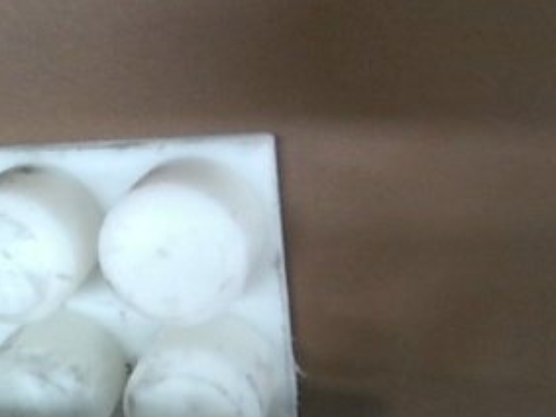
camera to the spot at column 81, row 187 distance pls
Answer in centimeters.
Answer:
14.9 centimeters
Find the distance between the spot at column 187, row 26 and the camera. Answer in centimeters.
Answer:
13.8 centimeters
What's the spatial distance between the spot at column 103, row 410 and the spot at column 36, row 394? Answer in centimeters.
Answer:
1.4 centimeters
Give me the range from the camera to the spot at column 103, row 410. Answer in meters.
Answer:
0.151 meters
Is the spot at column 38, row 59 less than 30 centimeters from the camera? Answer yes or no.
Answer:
yes
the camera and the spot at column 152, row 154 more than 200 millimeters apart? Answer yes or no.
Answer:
no
